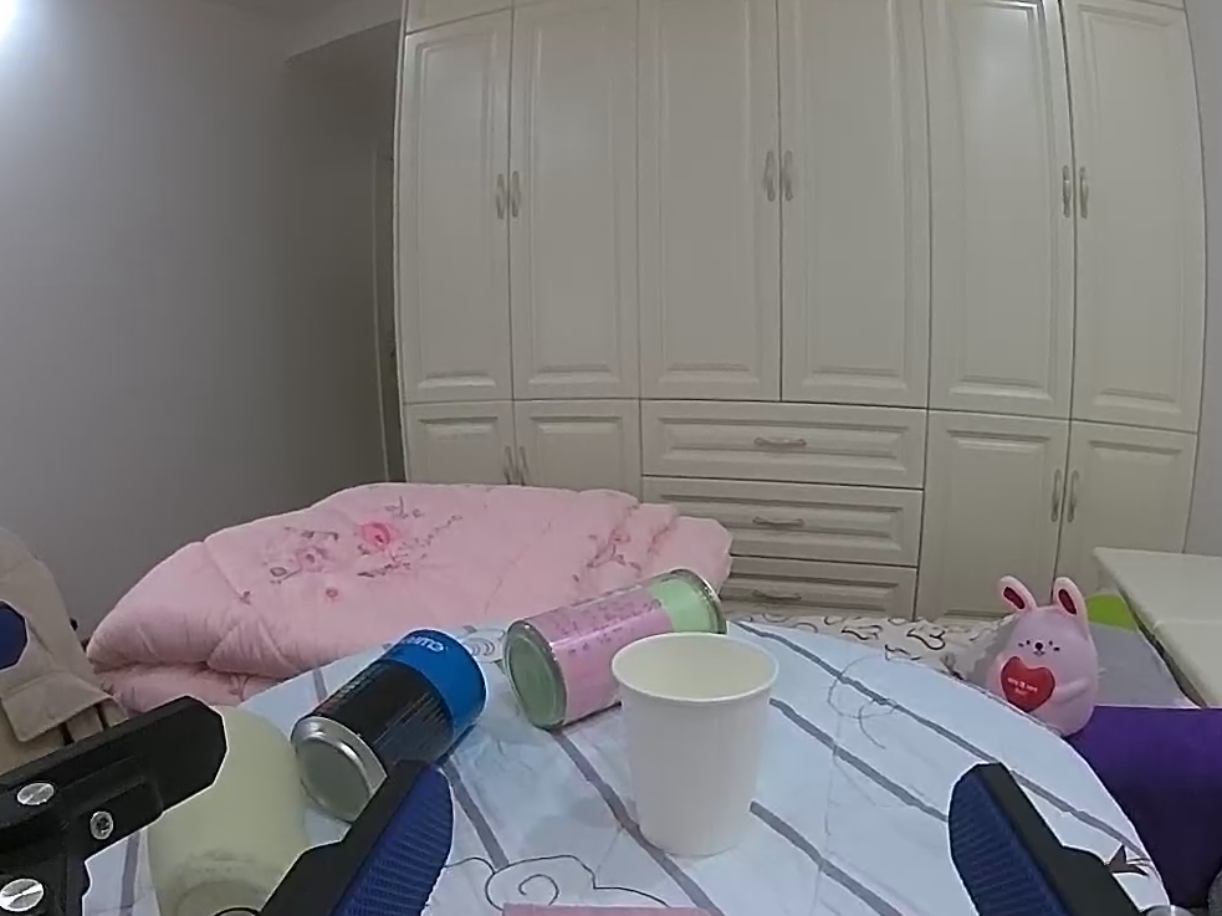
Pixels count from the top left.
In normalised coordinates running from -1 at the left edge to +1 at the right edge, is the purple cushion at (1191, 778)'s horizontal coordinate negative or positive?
positive

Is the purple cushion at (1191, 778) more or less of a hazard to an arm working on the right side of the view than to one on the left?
more

